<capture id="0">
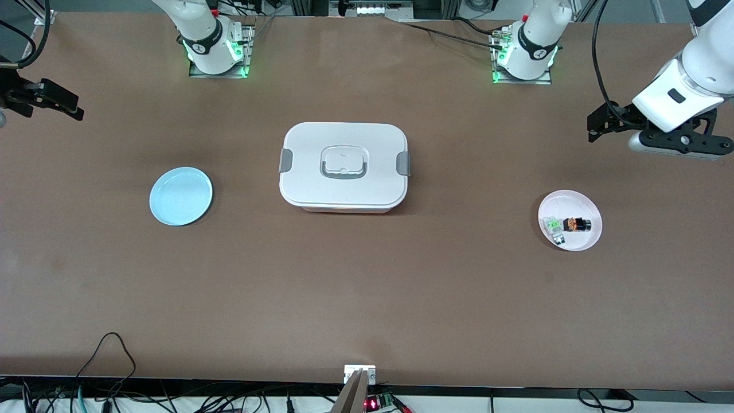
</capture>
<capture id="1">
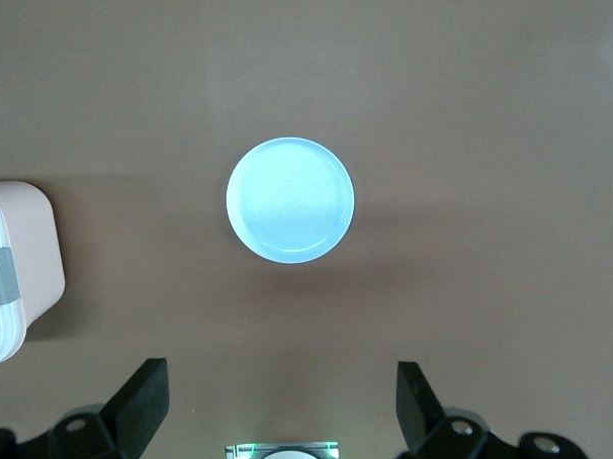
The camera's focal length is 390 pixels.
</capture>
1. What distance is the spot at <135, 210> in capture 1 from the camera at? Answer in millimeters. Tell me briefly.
Depth: 588 millimetres.
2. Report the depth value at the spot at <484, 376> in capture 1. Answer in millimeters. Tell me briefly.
Looks like 657 millimetres.
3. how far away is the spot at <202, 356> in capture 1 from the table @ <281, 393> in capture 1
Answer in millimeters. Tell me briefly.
My estimate is 147 millimetres.
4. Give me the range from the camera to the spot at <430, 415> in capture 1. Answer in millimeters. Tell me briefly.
About 113 millimetres.
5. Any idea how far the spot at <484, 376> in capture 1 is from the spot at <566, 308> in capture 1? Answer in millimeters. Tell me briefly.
It's about 175 millimetres.
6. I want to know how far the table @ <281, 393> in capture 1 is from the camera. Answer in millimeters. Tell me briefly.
It's about 661 millimetres away.
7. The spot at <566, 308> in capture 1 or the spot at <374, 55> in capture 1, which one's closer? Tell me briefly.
The spot at <374, 55> in capture 1 is nearer.
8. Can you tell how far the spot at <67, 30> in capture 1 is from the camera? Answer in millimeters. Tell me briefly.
Close to 530 millimetres.
